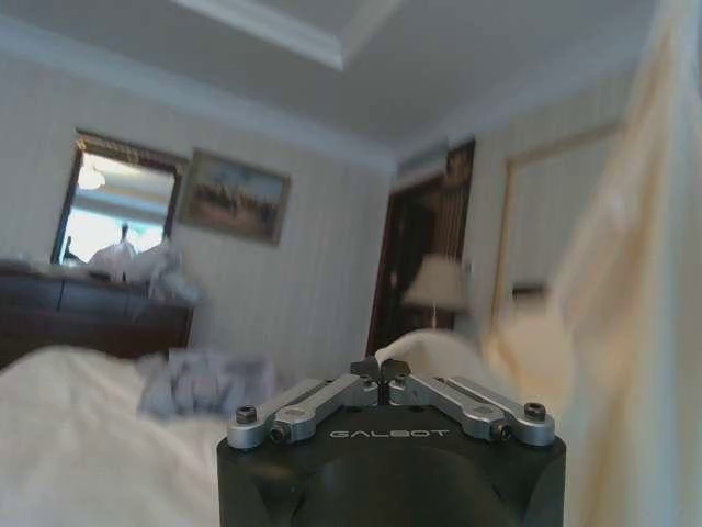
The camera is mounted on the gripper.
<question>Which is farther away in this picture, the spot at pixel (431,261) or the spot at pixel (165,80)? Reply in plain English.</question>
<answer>Out of the spot at pixel (431,261) and the spot at pixel (165,80), the one further from the camera is the spot at pixel (165,80).</answer>
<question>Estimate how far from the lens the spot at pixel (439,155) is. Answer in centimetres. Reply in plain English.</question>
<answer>The picture puts the spot at pixel (439,155) at a depth of 344 cm.</answer>
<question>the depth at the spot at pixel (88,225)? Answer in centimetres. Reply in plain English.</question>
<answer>Looking through the camera, the spot at pixel (88,225) is about 301 cm away.</answer>
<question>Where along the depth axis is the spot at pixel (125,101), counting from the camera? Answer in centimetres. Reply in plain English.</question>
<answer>From the lens, the spot at pixel (125,101) is about 319 cm away.</answer>
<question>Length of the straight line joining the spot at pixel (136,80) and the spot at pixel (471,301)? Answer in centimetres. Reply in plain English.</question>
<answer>The distance separating the spot at pixel (136,80) and the spot at pixel (471,301) is roughly 292 cm.</answer>
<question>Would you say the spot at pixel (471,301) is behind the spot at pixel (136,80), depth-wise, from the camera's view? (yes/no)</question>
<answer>no</answer>
